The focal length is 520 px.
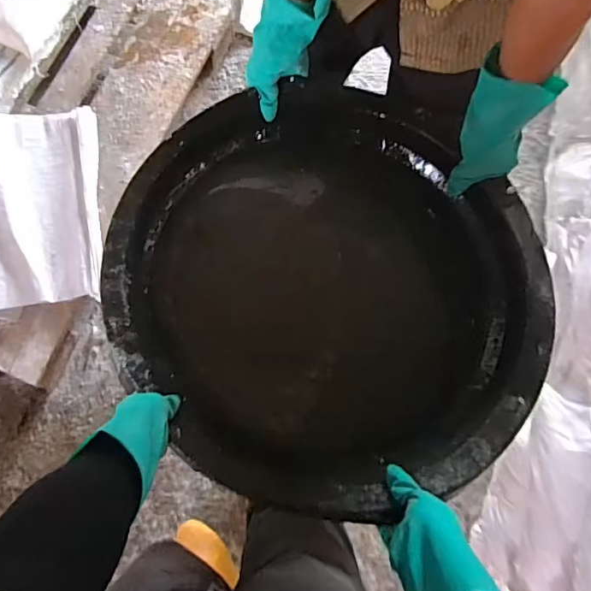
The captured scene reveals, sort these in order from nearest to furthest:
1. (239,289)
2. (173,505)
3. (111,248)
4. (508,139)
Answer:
(508,139)
(111,248)
(239,289)
(173,505)

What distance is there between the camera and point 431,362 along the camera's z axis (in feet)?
3.108

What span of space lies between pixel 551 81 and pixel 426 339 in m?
0.454

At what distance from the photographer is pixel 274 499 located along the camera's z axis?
0.822 m

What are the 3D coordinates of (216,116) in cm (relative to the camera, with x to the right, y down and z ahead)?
(-14.4, -32.8, 90.0)

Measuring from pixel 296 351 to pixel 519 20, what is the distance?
599mm

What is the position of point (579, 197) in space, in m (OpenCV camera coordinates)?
(0.727, -0.265, 1.418)

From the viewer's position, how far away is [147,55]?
1416 mm

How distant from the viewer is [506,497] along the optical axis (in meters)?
1.244

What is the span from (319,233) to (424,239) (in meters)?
0.189

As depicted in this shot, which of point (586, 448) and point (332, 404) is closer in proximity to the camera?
point (332, 404)

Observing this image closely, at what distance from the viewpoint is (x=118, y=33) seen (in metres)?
1.429

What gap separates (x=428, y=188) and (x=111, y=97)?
3.131 feet

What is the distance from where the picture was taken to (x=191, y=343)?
89.8 cm

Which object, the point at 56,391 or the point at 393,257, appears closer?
the point at 393,257

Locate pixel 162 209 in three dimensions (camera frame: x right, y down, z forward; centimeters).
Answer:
(-24.0, -15.6, 89.6)

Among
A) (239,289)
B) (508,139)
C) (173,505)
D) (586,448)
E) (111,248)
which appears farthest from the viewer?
(173,505)

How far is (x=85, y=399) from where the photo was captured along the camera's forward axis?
1.392 meters

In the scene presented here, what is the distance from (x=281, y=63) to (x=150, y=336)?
19.65 inches

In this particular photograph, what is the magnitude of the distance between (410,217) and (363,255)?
0.357 feet

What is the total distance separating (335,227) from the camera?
0.966m

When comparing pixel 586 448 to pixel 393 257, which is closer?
pixel 393 257

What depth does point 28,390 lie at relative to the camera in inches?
54.28
